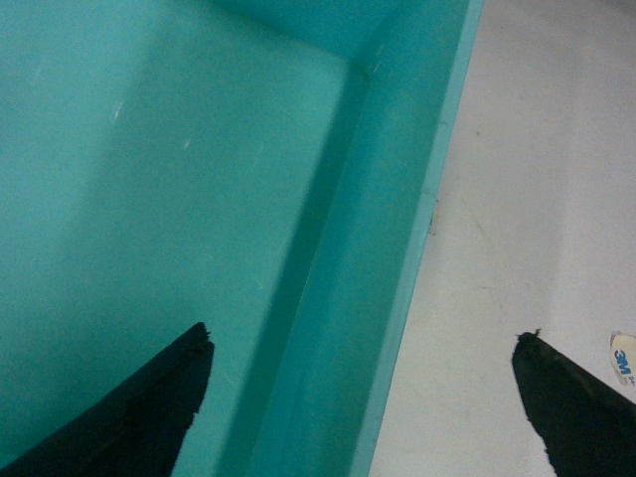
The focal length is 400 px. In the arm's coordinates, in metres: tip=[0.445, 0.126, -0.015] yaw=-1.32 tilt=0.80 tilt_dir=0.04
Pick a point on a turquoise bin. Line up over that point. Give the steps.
Turquoise bin: pixel (222, 163)
Spot straight below the gripper: (360, 336)
Offset right in the picture ≈ -0.044 m
Offset up in the picture ≈ 0.082 m
Picture right, in the arm's axes = (cos(yaw), sin(yaw)) = (cos(-1.32), sin(-1.32)) = (0.248, -0.969)
Picture up, in the arm's axes = (-sin(yaw), cos(yaw)) = (0.969, 0.248)
Move = offset right × picture right + offset up × picture up = -0.044 × (0.248, -0.969) + 0.082 × (0.969, 0.248) = (0.069, 0.063) m
New position = tip + move = (0.445, 0.126) + (0.069, 0.063) = (0.514, 0.189) m
Distance to move = √(0.069² + 0.063²) = 0.093 m
Lined up already (within 0.02 m)? 0.093 ≥ 0.02, so no
